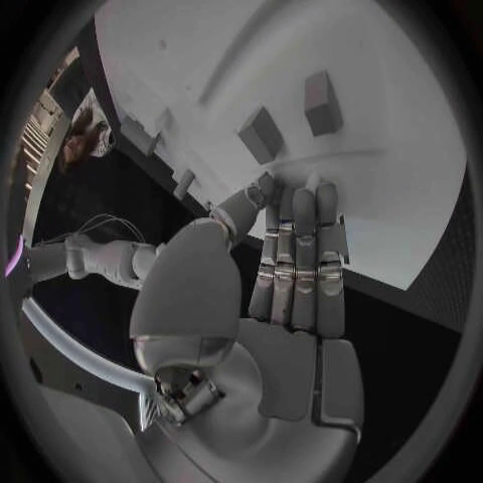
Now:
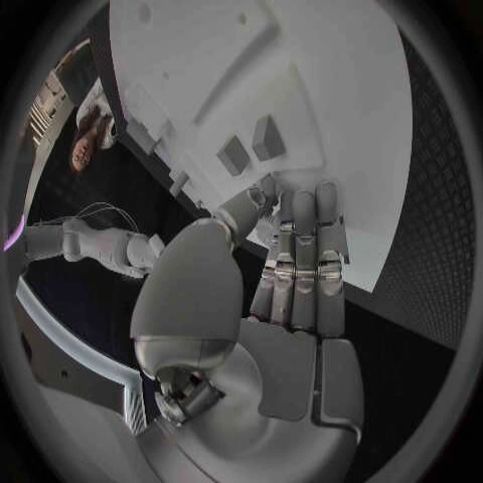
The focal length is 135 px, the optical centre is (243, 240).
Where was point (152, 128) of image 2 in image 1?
[149, 123]
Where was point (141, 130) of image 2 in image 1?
[137, 128]
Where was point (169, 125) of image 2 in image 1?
[168, 115]
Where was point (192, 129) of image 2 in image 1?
[198, 114]
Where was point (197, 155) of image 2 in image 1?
[204, 148]
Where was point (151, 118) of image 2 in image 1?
[146, 109]
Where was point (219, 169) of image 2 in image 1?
[233, 161]
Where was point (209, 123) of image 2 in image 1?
[221, 101]
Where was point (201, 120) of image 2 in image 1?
[210, 99]
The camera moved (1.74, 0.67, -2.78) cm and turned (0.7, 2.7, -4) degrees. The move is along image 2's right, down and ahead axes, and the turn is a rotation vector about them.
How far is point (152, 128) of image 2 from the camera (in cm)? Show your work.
Match in image 1: (149, 123)
Lens distortion: too large to triangulate
Depth: about 12.2 cm
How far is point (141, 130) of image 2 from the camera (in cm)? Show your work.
Match in image 1: (137, 128)
Lens distortion: too large to triangulate
Depth: about 15.6 cm
